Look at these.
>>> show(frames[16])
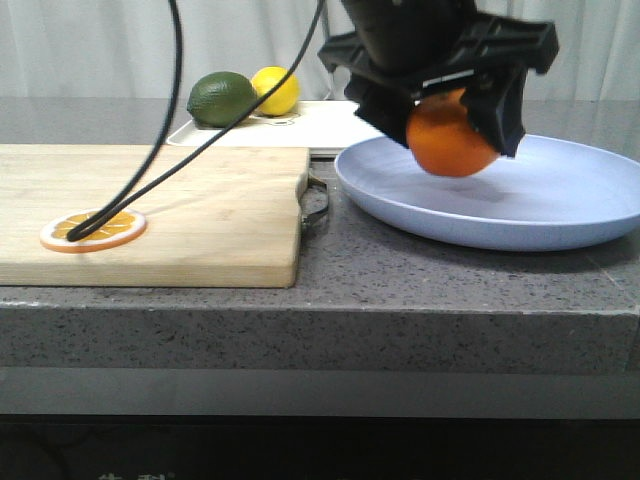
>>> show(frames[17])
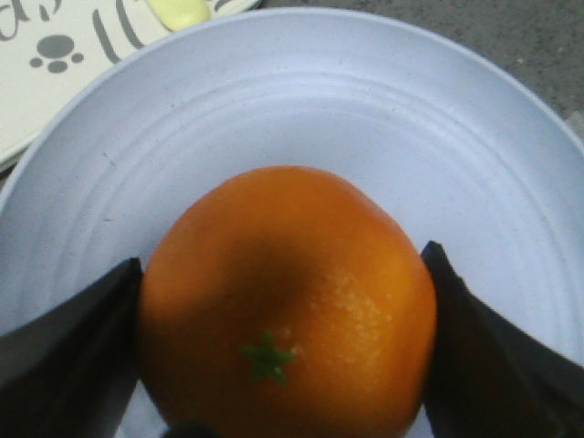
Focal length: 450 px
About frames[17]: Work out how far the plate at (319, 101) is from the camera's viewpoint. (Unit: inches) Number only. 7.6
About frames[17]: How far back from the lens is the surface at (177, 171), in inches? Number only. 7.1
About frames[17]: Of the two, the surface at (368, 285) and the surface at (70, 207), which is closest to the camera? surface at (368, 285)
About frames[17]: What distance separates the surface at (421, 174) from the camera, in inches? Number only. 7.6
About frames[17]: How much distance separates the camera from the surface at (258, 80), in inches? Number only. 7.3
